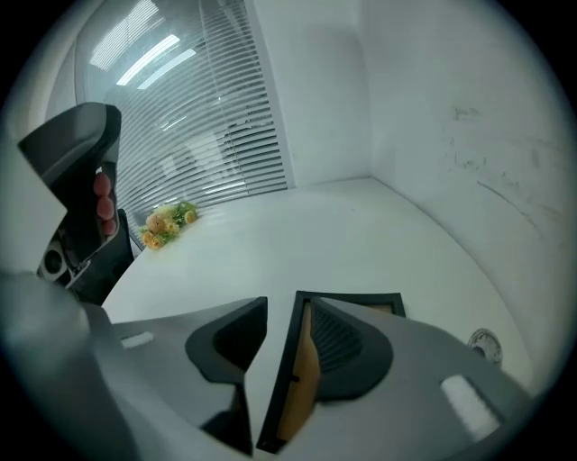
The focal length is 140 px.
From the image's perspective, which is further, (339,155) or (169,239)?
(339,155)

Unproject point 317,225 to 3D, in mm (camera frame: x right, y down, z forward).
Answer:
(61, -7, 279)

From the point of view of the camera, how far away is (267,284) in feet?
0.611

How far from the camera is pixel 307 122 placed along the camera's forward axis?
1.204ft

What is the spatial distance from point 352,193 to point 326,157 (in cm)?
16.2

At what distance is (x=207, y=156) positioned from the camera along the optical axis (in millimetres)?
430

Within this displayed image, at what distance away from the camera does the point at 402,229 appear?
21.7 centimetres

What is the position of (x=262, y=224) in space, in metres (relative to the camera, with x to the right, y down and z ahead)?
(-0.061, -0.010, 0.323)

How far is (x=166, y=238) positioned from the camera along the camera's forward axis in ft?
1.113

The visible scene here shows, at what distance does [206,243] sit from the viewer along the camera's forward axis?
303 millimetres

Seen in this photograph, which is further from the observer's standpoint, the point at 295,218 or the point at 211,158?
the point at 211,158

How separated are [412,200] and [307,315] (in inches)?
14.86

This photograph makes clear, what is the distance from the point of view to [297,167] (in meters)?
0.453

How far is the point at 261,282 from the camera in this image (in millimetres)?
192

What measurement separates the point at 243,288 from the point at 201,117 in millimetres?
558

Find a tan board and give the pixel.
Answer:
(302, 379)

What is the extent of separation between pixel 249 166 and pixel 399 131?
484mm

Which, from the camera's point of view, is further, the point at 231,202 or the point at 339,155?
the point at 231,202
